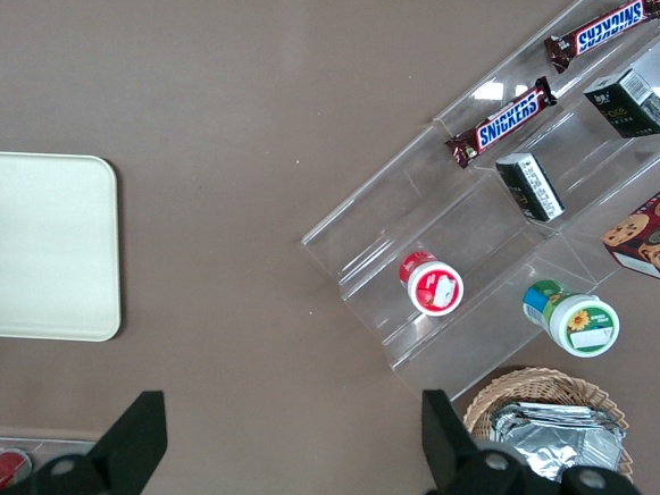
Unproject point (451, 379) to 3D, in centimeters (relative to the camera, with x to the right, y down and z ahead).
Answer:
(14.6, 16.0, 54.9)

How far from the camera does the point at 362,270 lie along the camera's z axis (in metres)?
0.601

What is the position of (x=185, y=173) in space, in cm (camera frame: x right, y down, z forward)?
(-19.1, -9.9, 59.5)

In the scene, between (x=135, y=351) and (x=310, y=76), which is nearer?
(x=310, y=76)

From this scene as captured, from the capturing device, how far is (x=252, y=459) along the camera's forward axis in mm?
667

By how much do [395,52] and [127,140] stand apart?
364 mm

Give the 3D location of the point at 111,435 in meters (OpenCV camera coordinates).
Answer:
(-0.055, 0.047, 0.115)

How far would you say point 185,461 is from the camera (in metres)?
0.670

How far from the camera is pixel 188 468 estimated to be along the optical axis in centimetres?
67.2

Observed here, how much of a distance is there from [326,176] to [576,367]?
43.0 centimetres

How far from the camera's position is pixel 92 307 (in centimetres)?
62.8

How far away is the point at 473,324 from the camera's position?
0.533m

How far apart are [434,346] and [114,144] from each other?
1.584ft

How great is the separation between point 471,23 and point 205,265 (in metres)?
0.462

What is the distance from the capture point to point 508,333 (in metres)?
0.534

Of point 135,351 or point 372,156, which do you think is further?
point 135,351

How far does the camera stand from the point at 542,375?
0.604 metres

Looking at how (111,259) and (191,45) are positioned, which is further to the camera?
(111,259)

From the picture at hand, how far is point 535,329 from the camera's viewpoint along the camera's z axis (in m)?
0.529

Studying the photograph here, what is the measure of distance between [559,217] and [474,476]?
0.487 m

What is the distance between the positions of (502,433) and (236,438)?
369 millimetres
